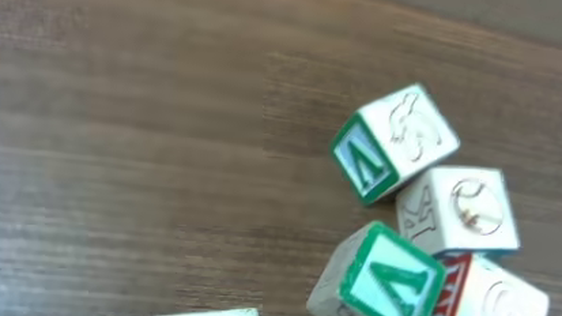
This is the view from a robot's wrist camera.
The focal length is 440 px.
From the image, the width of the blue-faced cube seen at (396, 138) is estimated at 0.042 meters.
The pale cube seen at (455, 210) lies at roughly 0.154 meters from the camera.
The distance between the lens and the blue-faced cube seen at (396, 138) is 0.159 meters.
